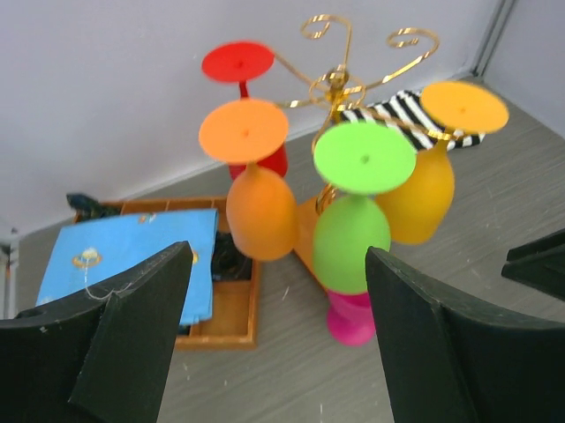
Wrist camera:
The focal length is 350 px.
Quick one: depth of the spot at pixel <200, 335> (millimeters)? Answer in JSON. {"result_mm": 521}
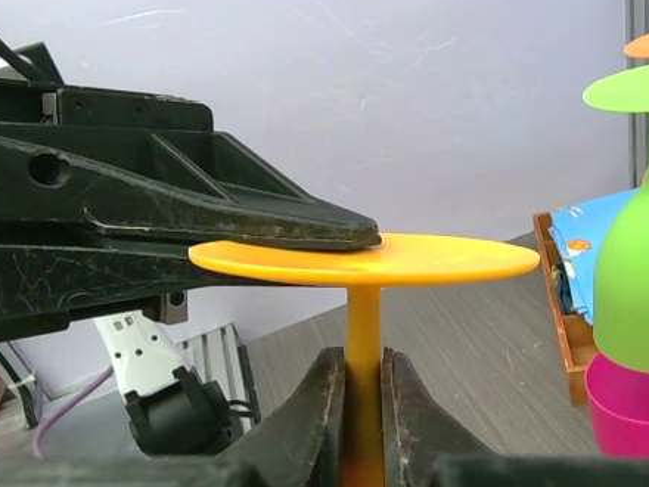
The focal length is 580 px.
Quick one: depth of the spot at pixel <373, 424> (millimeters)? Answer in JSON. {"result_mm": 119}
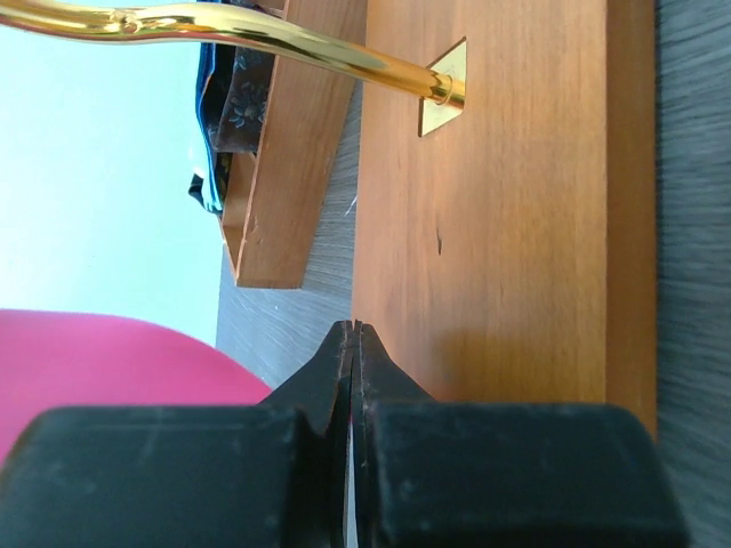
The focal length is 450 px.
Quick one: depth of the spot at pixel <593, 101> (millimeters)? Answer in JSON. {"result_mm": 99}
